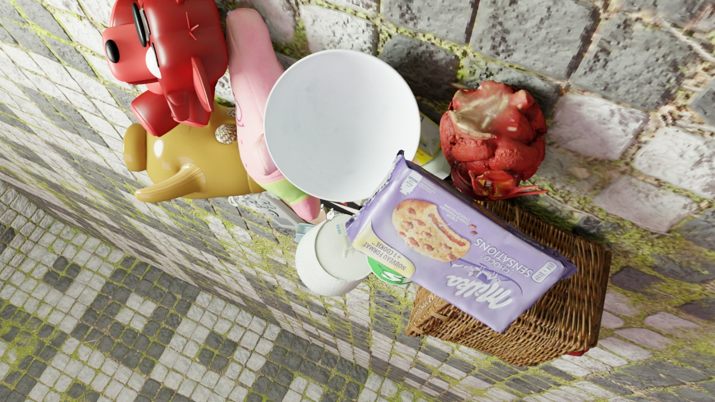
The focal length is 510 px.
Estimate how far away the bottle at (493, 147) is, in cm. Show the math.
Edge pixels: (492, 80), (492, 200)
Physical size: about 10.8 cm
Apparent size = 200 - 80 = 120 px
Depth = focal length * physical size / apparent size = 510 * 10.8 / 120 = 45.9 cm
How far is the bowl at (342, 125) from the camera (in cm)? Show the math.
Edge pixels: (263, 125), (420, 125)
Physical size: about 15.3 cm
Apparent size = 420 - 263 = 157 px
Depth = focal length * physical size / apparent size = 510 * 15.3 / 157 = 49.7 cm
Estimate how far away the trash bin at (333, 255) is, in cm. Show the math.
Edge pixels: (315, 225), (344, 294)
Physical size: about 12.2 cm
Apparent size = sqrt((344 - 315)^2 + (294 - 225)^2) = 75 px
Depth = focal length * physical size / apparent size = 510 * 12.2 / 75 = 83.0 cm
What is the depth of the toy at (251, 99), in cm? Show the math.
Edge pixels: (240, 7), (299, 216)
Physical size: about 24.1 cm
Apparent size = sqrt((299 - 240)^2 + (216 - 7)^2) = 217 px
Depth = focal length * physical size / apparent size = 510 * 24.1 / 217 = 56.6 cm
